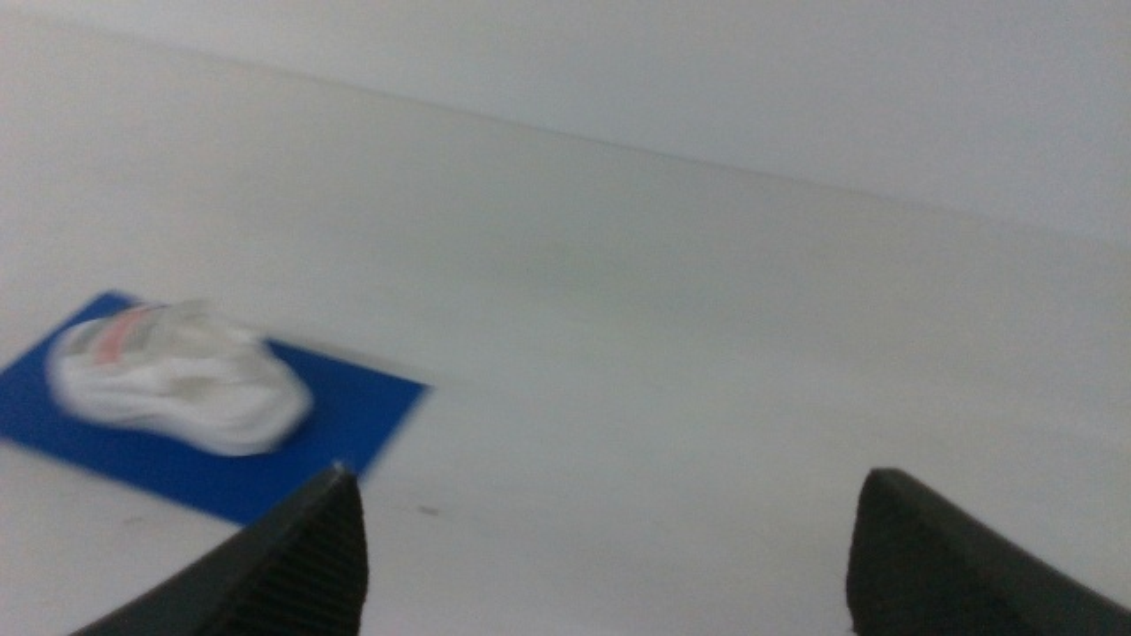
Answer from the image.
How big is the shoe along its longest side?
12.1 cm.
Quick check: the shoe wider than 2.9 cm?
Yes.
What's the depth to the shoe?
34.4 cm.
